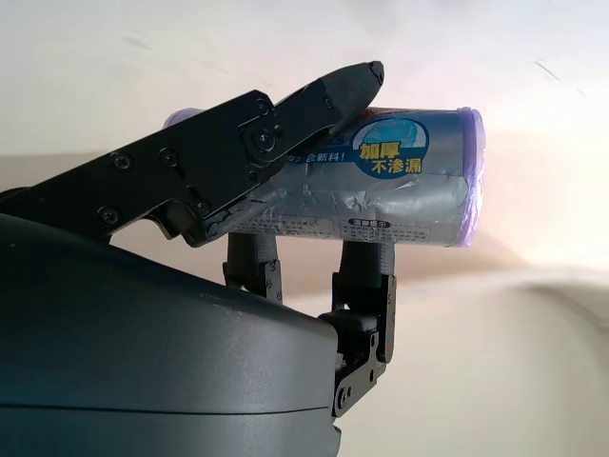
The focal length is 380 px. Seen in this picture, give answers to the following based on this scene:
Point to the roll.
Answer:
[382,187]

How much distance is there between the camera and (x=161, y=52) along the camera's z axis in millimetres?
309

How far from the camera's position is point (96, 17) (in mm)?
295

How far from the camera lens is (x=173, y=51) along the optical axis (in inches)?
12.24
